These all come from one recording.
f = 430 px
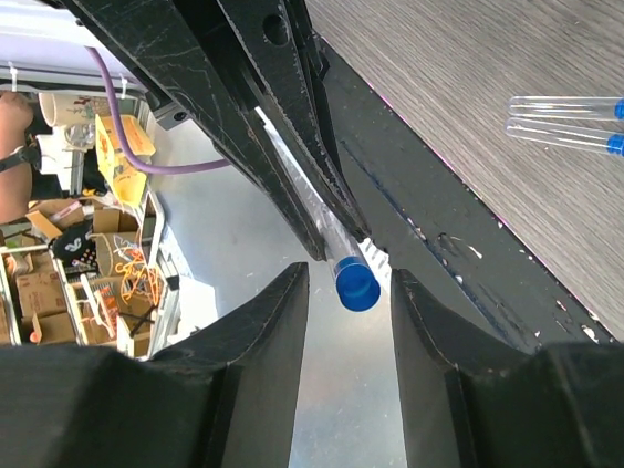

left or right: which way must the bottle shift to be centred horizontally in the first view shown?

left

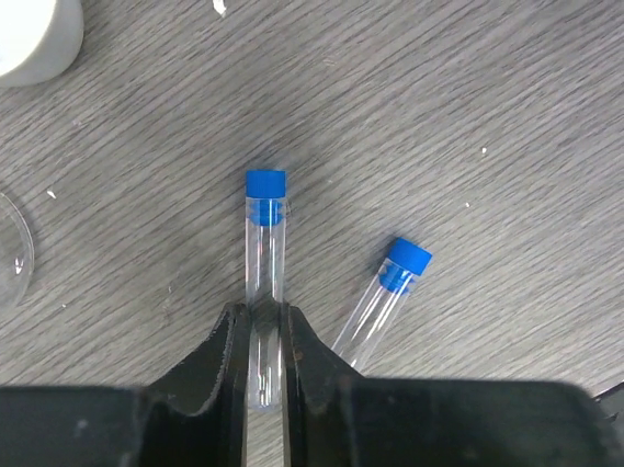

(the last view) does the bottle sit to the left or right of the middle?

right

